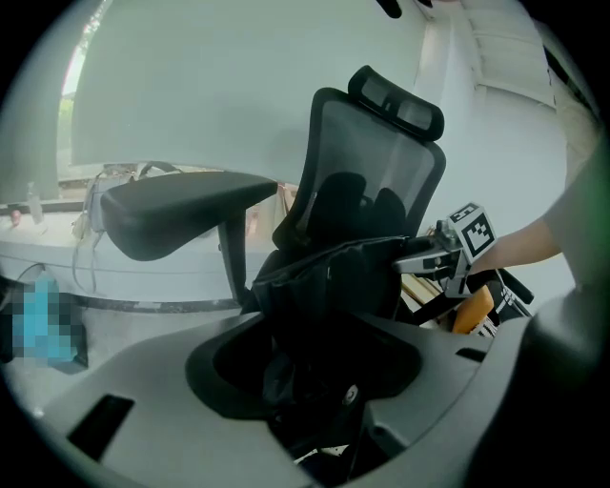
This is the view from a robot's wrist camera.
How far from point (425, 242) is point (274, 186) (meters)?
The distance is about 0.313 m.
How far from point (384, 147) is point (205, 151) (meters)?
The distance is about 0.656 m.
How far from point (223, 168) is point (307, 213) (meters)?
The distance is about 0.408 m.
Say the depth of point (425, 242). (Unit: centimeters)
The depth is 24.2 cm.
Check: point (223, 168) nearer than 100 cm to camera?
Yes
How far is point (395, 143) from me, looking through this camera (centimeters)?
I'd estimate 40.3 cm.
